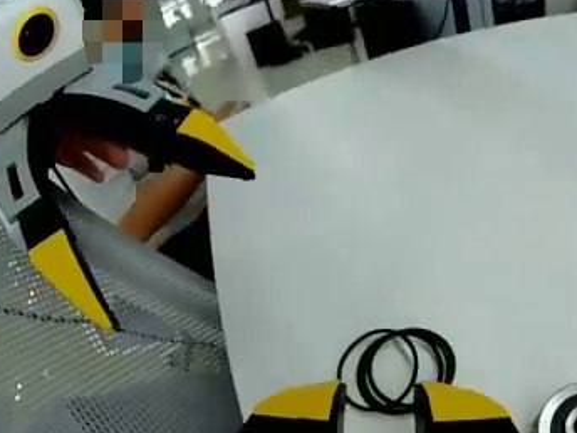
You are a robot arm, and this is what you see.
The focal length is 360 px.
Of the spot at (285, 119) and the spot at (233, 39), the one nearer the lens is the spot at (285, 119).
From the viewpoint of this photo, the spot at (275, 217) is 11.1 in away.
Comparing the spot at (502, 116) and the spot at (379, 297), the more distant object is the spot at (502, 116).
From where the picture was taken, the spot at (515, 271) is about 6.6 in away.
